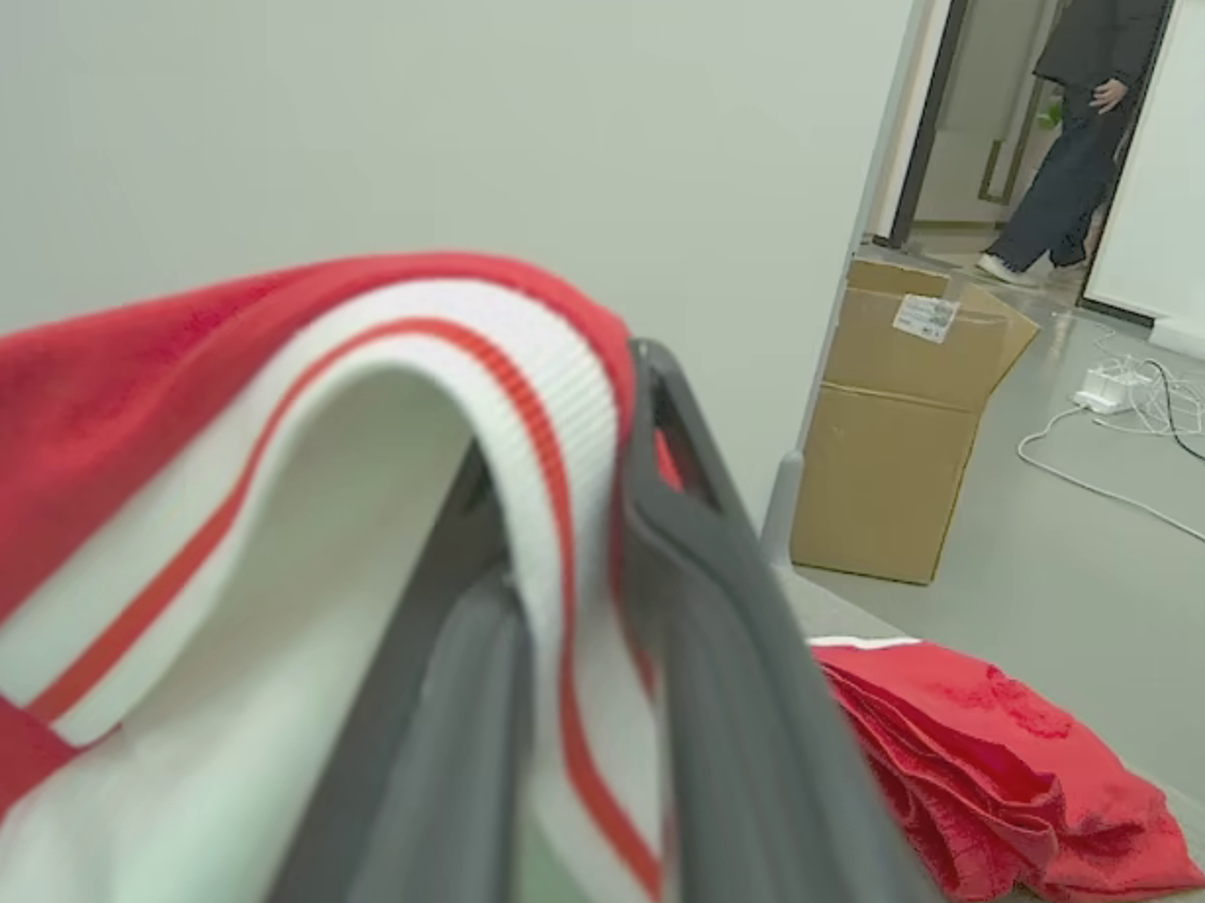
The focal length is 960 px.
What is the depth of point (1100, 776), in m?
0.431
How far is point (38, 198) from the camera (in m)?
0.554
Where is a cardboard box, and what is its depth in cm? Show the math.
Position in the image: (929, 339)
Endpoints: (871, 575), (948, 279)
Apparent span = √((948 - 871)² + (575 - 279)²) = 306 px
Physical span ≈ 52.0 cm
Depth = focal length × physical span / apparent span = 960 × 52.0 / 306 = 163.1 cm
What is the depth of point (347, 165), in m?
0.680
